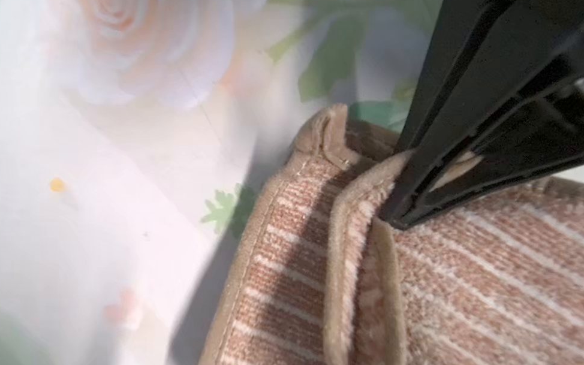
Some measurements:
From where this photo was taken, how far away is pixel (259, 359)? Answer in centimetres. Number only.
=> 14.7
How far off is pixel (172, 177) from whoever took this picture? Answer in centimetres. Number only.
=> 16.3
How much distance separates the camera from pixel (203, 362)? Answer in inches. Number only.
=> 5.6
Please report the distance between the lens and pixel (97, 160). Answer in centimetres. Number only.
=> 15.7
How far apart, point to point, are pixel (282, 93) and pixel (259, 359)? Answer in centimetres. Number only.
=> 10.2
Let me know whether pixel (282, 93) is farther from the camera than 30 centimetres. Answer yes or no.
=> No
